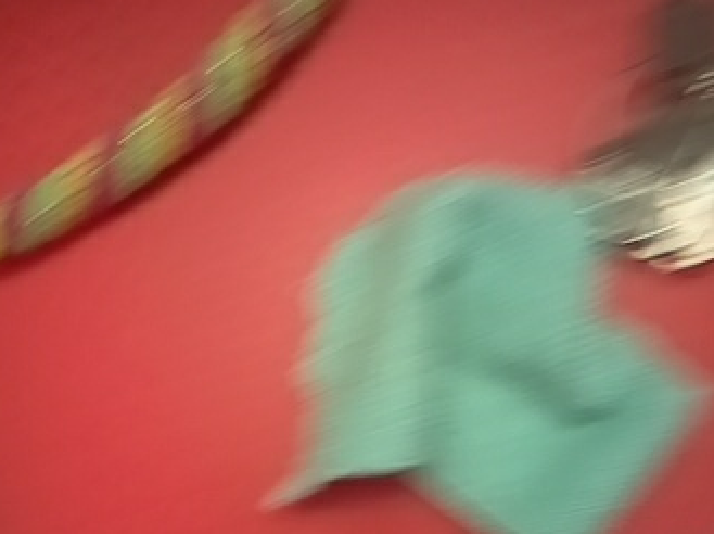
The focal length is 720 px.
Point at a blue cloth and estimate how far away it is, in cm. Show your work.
Location: (489, 363)
Endpoints: (312, 318), (699, 406)
Size in pixels = sqrt((699 - 312)^2 + (406 - 318)^2) = 397 px
True size: about 10.7 cm
Depth = focal length * true size / size in pixels = 720 * 10.7 / 397 = 19.4 cm
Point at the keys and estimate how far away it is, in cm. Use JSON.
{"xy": [697, 172], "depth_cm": 19.4}
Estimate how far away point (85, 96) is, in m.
0.213
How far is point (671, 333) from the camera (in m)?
0.190
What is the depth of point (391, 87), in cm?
20.6
